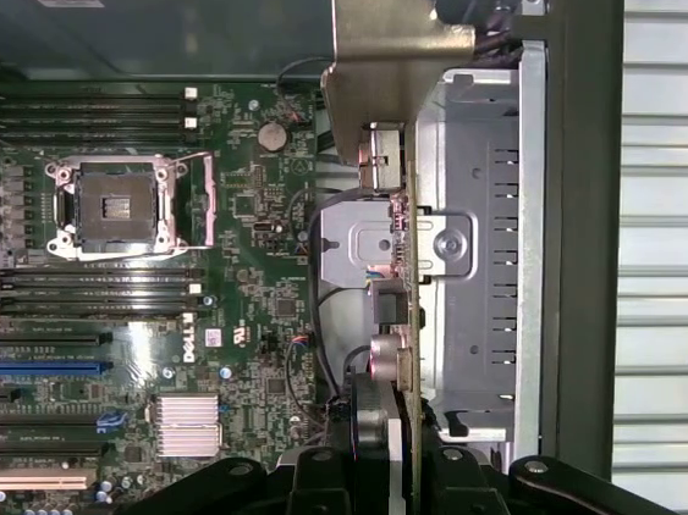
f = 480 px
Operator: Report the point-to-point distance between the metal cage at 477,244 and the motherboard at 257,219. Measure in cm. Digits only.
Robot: 16.2
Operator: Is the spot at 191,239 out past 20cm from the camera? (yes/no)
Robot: yes
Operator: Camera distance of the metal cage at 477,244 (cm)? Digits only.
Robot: 27.0
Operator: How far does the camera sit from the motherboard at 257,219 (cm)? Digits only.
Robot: 35.2
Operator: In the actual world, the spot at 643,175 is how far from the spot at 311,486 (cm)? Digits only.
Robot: 35.8
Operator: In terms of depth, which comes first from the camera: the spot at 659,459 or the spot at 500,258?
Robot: spot at 500,258
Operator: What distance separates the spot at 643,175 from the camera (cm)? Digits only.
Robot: 34.7
